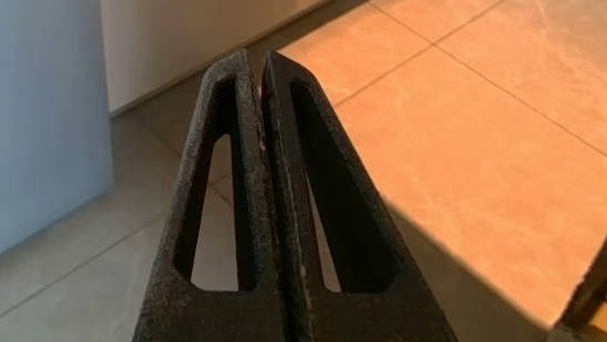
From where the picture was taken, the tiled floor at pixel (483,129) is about 52.3 in away.
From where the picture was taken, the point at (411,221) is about 46.4 in away.
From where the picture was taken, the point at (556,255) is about 46.1 in away.
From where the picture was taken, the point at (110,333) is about 38.9 in away.
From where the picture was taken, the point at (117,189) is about 44.8 in away.
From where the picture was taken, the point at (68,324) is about 38.8 in away.
